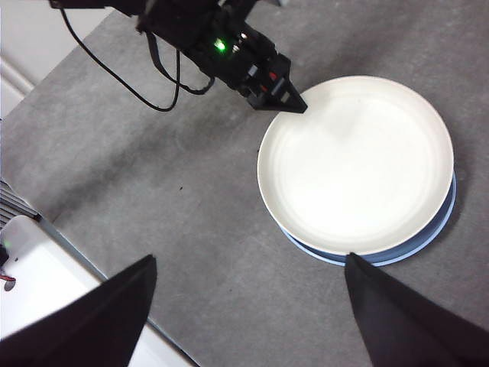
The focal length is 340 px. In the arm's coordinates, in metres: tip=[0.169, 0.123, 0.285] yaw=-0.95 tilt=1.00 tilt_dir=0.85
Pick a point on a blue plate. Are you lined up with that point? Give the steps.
Blue plate: pixel (396, 254)
Where the gripper would land, going straight down: (341, 359)
Offset right in the picture: about 0.069 m
Offset up in the picture: about 0.091 m
Picture right, in the arm's axes = (cos(yaw), sin(yaw)) = (cos(-0.95), sin(-0.95)) = (0.582, -0.813)
Picture up, in the arm's axes = (-sin(yaw), cos(yaw)) = (0.813, 0.582)
Move = offset right * picture right + offset up * picture up = 0.069 * (0.582, -0.813) + 0.091 * (0.813, 0.582) = (0.114, -0.003) m
Goal = tip + move = (0.169, 0.123) + (0.114, -0.003) = (0.283, 0.120) m
Length of the move = sqrt(0.114^2 + (-0.003)^2) = 0.114 m
Lined up (within 0.02 m)? 0.114 >= 0.02, so no
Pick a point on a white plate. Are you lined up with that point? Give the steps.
White plate: pixel (355, 171)
Where the gripper would land, going straight down: (341, 359)
Offset right in the picture: about 0.047 m
Offset up in the picture: about 0.188 m
Picture right, in the arm's axes = (cos(yaw), sin(yaw)) = (cos(-0.95), sin(-0.95)) = (0.582, -0.813)
Picture up, in the arm's axes = (-sin(yaw), cos(yaw)) = (0.813, 0.582)
Move = offset right * picture right + offset up * picture up = 0.047 * (0.582, -0.813) + 0.188 * (0.813, 0.582) = (0.180, 0.071) m
Goal = tip + move = (0.169, 0.123) + (0.180, 0.071) = (0.349, 0.194) m
Length of the move = sqrt(0.180^2 + 0.071^2) = 0.193 m
Lined up (within 0.02 m)? 0.193 >= 0.02, so no
